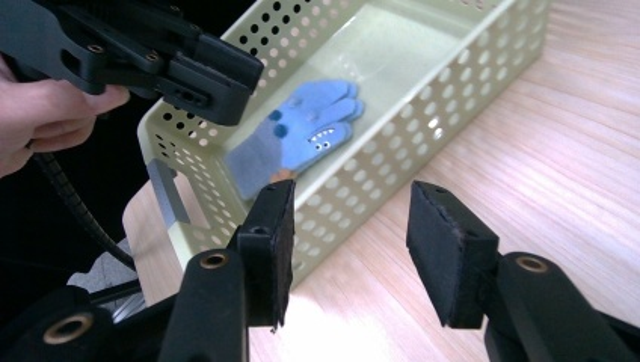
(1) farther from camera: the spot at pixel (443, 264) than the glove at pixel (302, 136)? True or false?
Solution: False
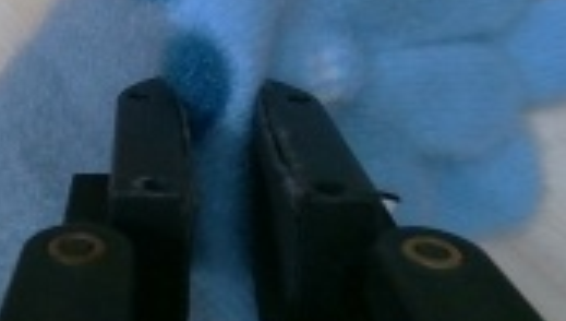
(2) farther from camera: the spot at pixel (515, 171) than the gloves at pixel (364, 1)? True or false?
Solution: True
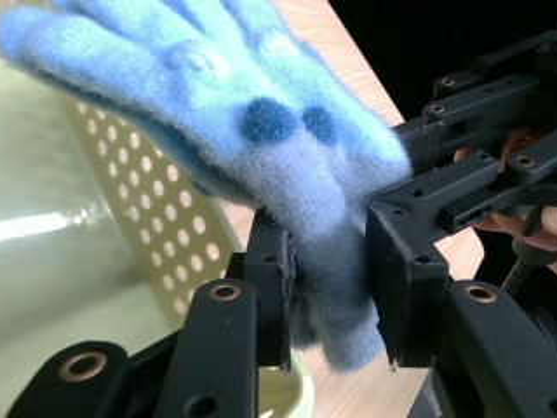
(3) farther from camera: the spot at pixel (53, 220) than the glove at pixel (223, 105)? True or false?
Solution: True
